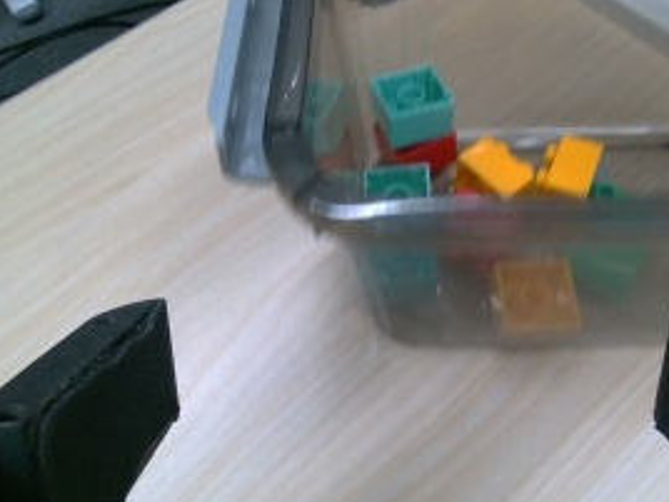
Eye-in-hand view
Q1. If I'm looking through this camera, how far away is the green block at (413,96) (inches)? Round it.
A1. 10 inches, roughly.

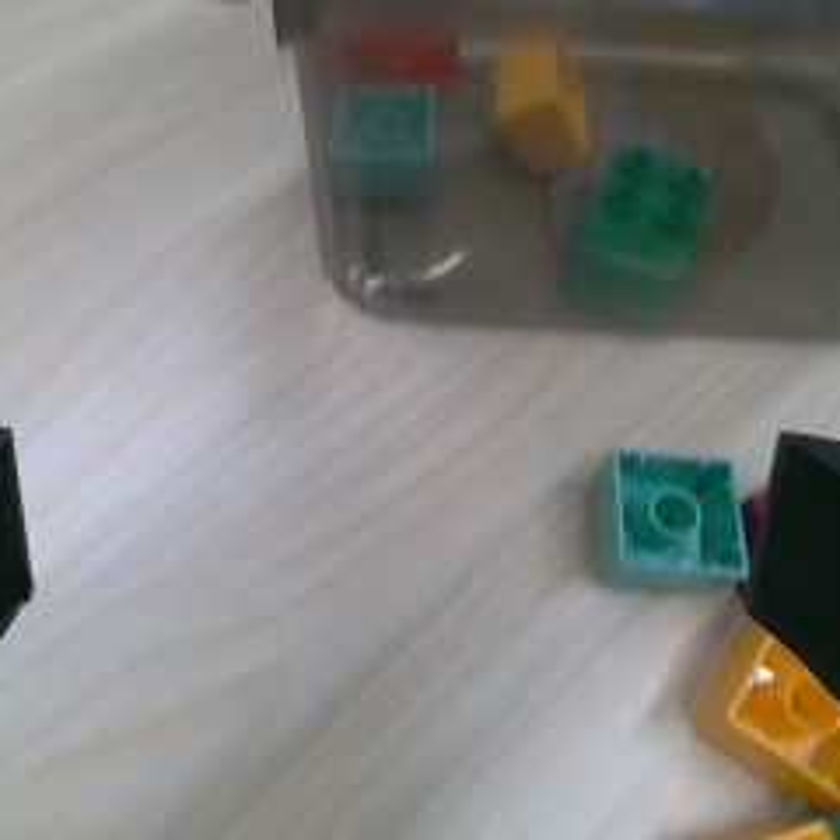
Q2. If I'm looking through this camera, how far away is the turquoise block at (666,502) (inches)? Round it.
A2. 8 inches, roughly.

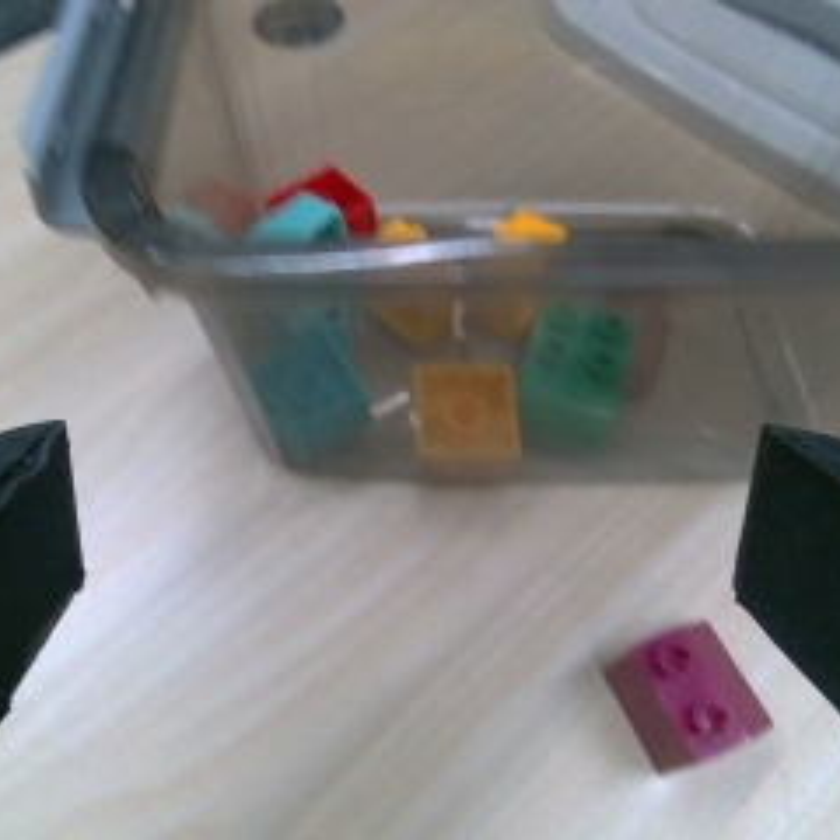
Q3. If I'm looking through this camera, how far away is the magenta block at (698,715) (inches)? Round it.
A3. 7 inches, roughly.

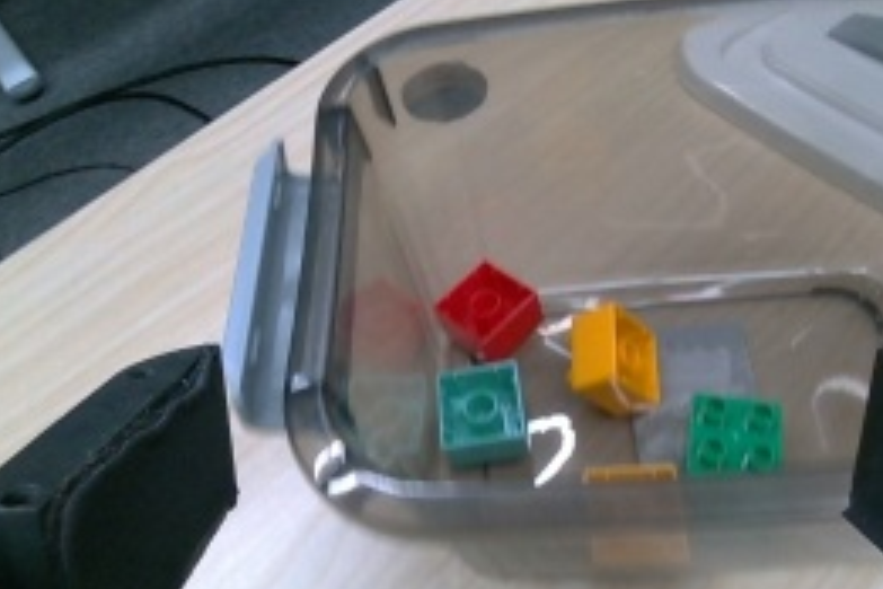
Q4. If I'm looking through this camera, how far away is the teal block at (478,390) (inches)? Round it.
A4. 11 inches, roughly.

